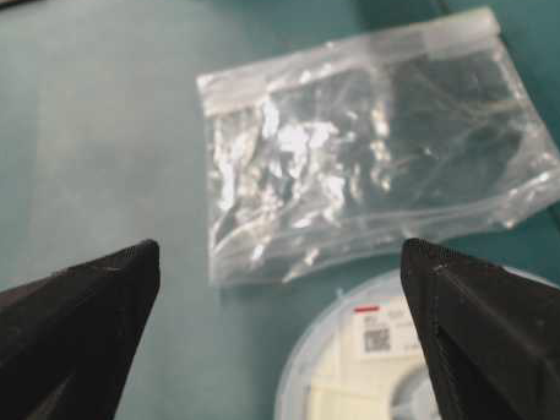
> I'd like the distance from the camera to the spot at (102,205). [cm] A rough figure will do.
56 cm.
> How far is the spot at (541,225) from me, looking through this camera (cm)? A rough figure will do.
46 cm.
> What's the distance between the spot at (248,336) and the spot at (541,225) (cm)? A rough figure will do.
18 cm.
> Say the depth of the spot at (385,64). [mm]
583 mm.
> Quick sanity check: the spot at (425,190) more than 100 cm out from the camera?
No.
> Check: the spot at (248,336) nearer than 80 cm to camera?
Yes.
